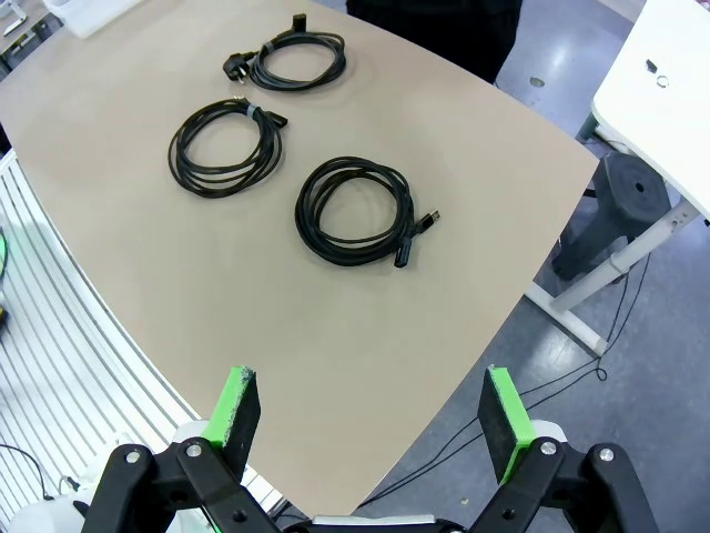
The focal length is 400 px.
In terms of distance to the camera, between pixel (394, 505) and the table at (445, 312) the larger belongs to pixel (394, 505).
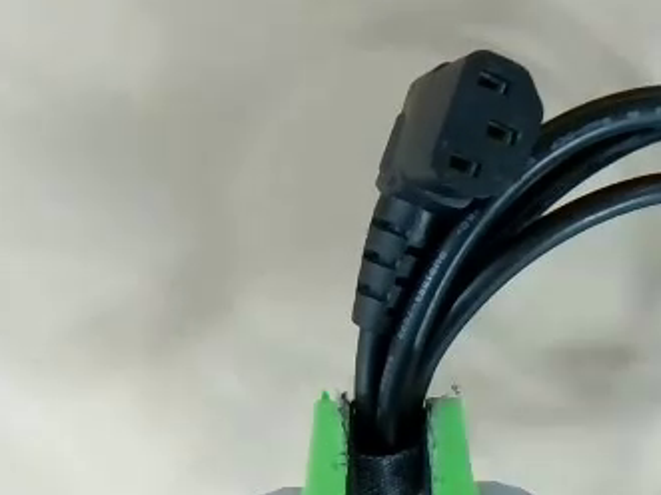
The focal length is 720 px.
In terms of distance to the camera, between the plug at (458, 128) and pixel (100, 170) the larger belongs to pixel (100, 170).
